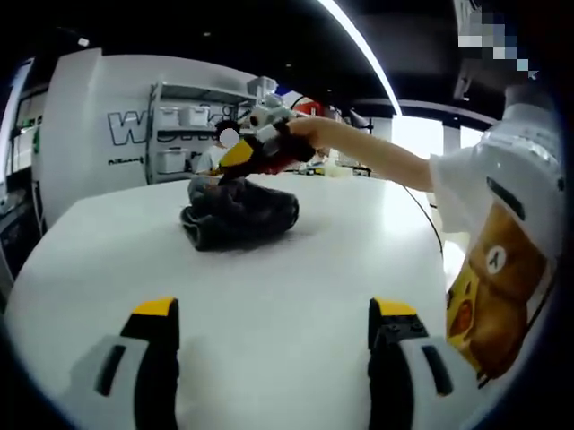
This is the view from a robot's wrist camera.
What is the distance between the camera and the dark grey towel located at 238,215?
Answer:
around 268 mm
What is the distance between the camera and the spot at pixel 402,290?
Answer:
around 184 mm
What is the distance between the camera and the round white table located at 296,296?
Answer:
around 185 mm
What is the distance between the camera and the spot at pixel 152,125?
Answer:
around 1788 mm
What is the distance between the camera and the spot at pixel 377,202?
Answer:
around 649 mm
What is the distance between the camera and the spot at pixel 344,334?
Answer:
around 134 mm
